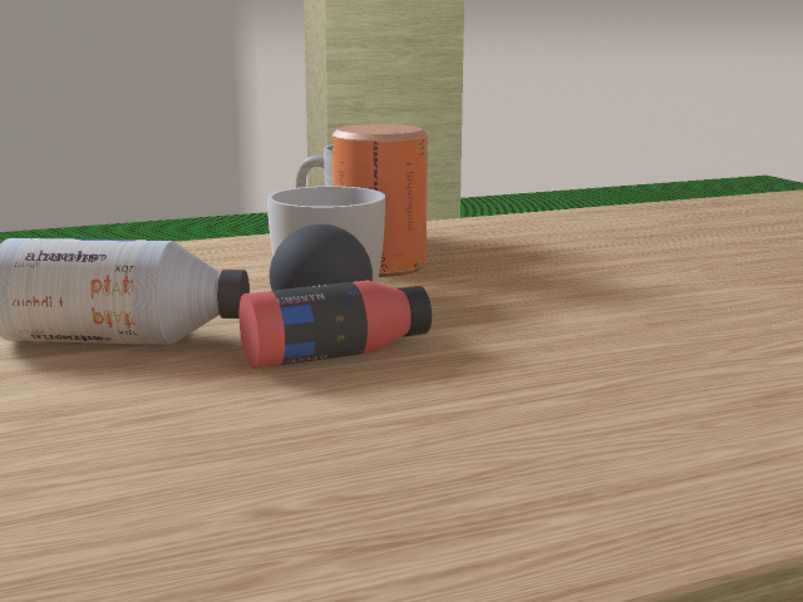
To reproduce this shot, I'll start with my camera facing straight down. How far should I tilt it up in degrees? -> 74
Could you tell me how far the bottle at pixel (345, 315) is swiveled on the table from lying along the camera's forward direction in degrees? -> 67
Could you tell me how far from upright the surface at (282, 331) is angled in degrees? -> 11
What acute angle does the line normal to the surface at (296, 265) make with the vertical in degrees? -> 65
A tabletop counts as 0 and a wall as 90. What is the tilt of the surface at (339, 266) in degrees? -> 66
